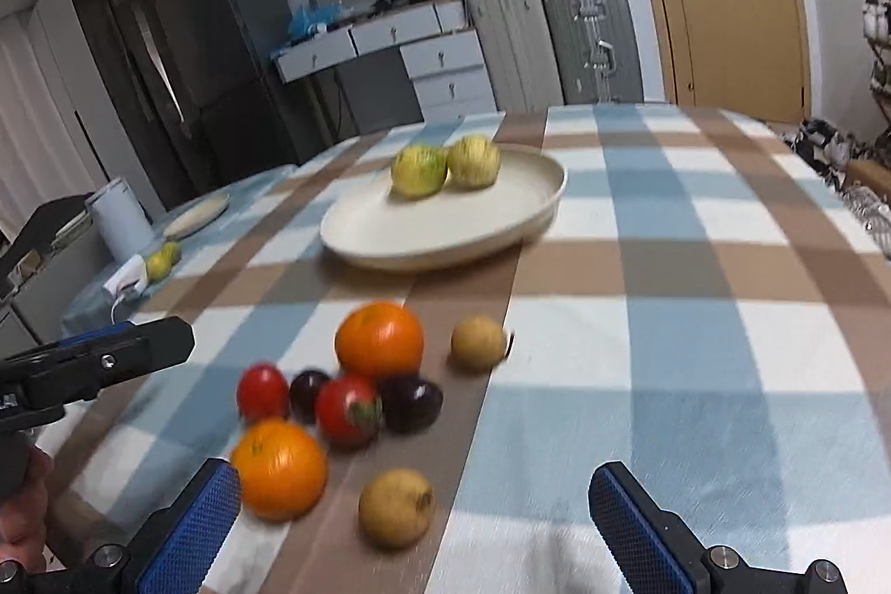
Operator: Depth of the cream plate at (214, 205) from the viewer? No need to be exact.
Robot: about 964 mm
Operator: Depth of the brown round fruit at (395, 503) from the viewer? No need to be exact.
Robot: about 137 mm
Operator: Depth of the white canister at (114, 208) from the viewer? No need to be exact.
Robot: about 912 mm
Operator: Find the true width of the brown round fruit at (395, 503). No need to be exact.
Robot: about 27 mm
